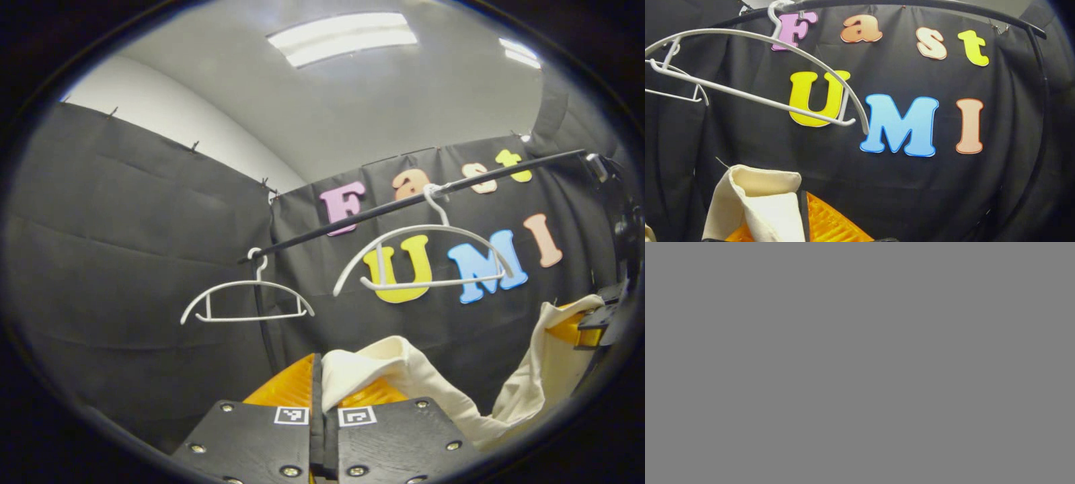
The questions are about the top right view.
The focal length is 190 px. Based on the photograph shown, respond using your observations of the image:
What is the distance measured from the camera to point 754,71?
35.93 inches

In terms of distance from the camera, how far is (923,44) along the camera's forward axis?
0.918 m

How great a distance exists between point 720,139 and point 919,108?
1.003 meters

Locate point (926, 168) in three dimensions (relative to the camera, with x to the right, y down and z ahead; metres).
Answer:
(0.320, 0.242, 0.815)

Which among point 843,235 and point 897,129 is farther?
point 897,129

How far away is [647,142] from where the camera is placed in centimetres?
41.6

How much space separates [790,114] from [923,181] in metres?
0.721

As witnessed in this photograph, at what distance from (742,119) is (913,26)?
44.06 inches

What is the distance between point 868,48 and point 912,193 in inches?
32.51

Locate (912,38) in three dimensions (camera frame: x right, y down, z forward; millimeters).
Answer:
(319, -486, 926)

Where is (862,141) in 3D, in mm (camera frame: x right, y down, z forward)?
(16, 106, 838)

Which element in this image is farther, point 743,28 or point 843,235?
point 743,28

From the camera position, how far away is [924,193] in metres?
0.800

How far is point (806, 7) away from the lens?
22.5 cm

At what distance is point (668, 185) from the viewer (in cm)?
51.1

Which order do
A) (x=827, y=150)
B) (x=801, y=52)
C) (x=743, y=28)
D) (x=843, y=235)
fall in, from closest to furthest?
(x=843, y=235), (x=801, y=52), (x=827, y=150), (x=743, y=28)

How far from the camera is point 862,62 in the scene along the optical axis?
91.0 cm

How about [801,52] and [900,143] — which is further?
[900,143]

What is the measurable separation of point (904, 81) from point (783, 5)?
0.745 m

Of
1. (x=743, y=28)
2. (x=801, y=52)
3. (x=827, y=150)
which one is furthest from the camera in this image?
(x=743, y=28)

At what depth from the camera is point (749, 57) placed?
92.2cm

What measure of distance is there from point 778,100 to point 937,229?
3.693ft

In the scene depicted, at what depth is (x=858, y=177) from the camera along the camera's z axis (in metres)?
0.811
